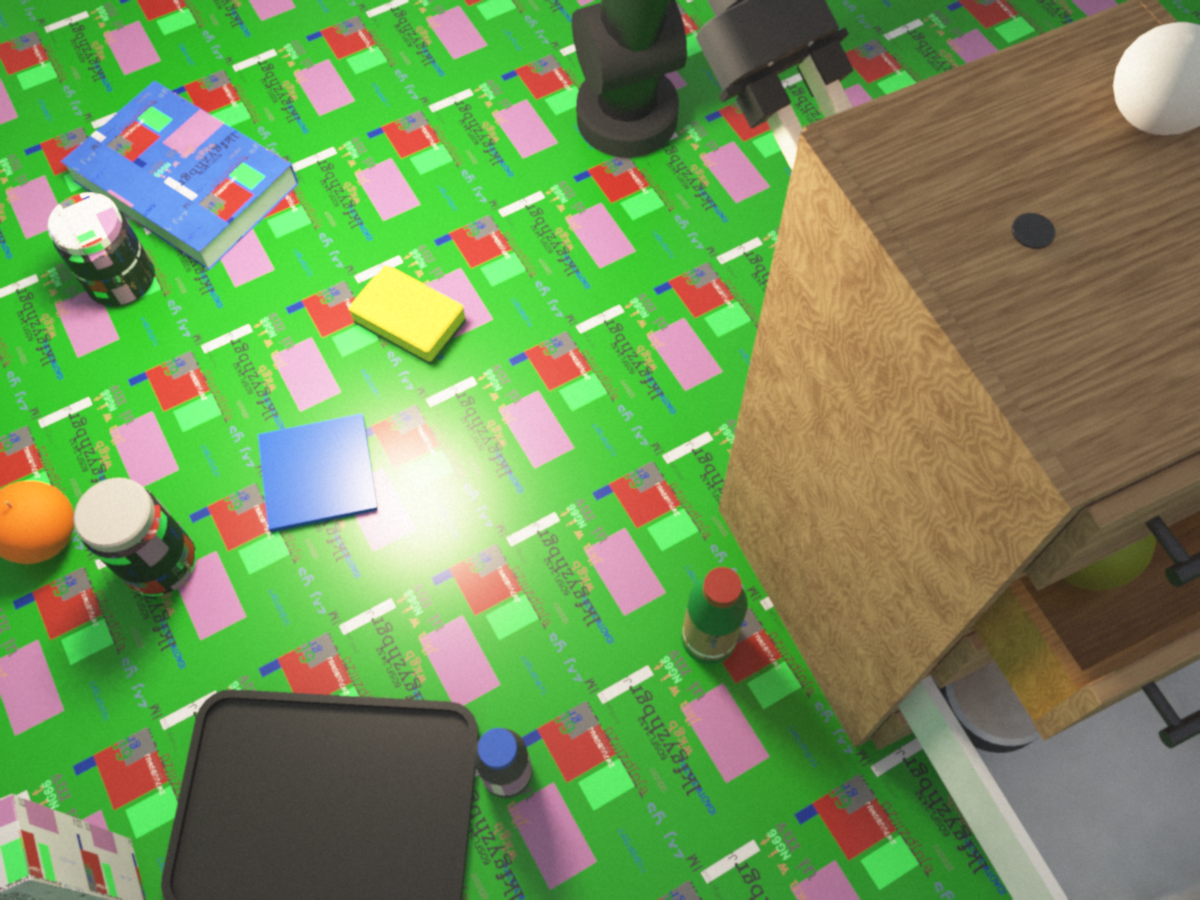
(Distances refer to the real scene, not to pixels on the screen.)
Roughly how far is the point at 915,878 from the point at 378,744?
465 millimetres

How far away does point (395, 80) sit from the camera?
4.406 ft

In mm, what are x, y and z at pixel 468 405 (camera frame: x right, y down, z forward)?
(-131, -44, 1151)

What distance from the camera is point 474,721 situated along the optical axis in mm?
1001

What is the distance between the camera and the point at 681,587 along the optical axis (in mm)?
1065

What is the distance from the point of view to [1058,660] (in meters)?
0.64

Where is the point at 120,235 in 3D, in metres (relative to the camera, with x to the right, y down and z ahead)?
(-0.473, -0.212, 1.138)

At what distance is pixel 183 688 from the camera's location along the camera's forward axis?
102.5 cm

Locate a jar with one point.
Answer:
(101,249)

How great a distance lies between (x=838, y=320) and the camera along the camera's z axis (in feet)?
2.24

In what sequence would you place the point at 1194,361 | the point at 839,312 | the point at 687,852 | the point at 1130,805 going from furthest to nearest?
the point at 687,852 → the point at 1130,805 → the point at 839,312 → the point at 1194,361

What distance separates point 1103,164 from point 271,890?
81.6cm

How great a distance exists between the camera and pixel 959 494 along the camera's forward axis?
0.63 m

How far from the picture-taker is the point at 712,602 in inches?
36.07

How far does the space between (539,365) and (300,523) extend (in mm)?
283

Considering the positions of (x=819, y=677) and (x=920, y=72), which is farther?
(x=920, y=72)

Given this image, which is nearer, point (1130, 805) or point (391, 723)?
point (1130, 805)

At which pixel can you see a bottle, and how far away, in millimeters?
(503,762), 896 millimeters

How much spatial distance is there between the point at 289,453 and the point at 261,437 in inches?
1.35
